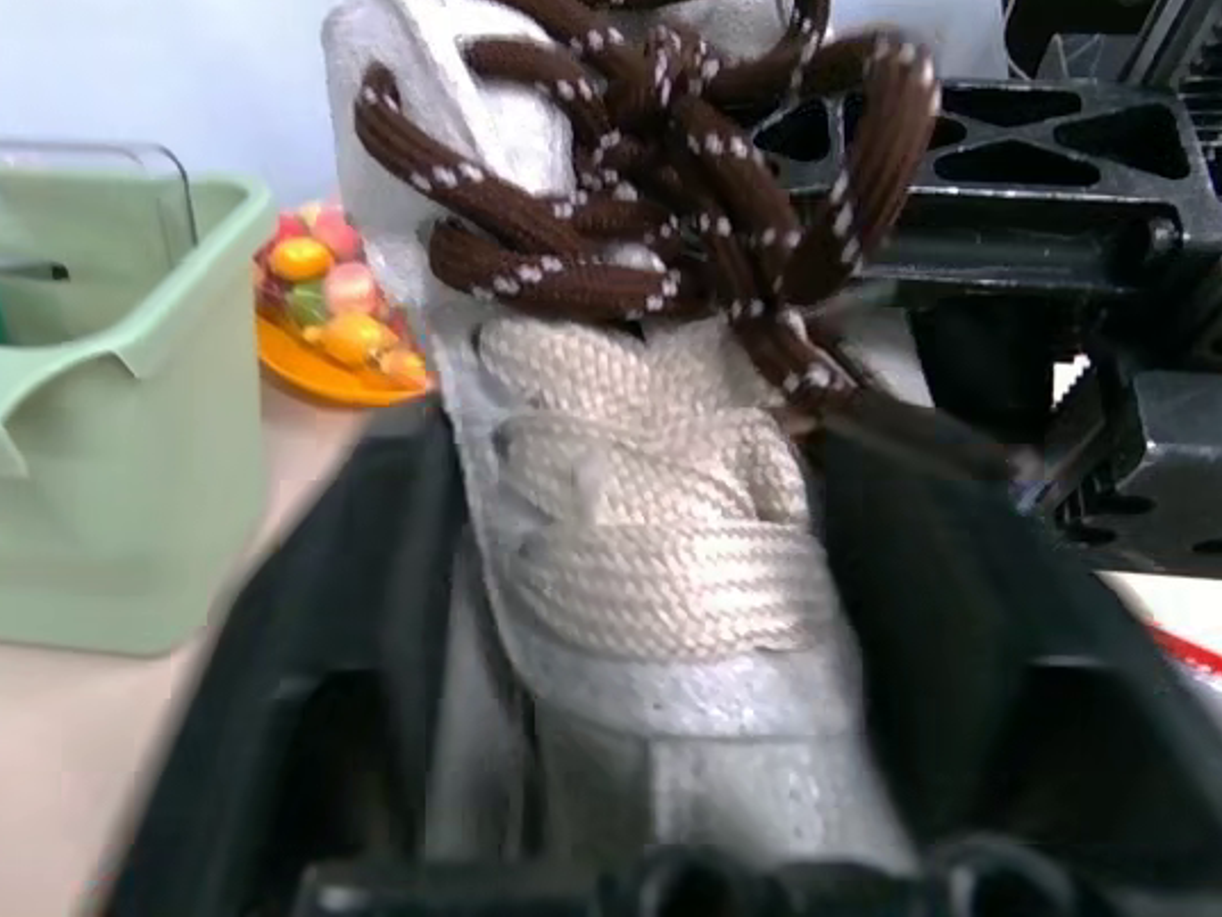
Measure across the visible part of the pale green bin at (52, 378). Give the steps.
Actual size ≈ 17.1 cm
Edge pixels: (46, 643), (58, 172)
Size in the image = √((58 − 46)² + (643 − 172)²) = 471 px
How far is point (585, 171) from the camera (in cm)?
8.6
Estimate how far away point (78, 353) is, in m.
0.242
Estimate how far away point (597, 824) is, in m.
0.071
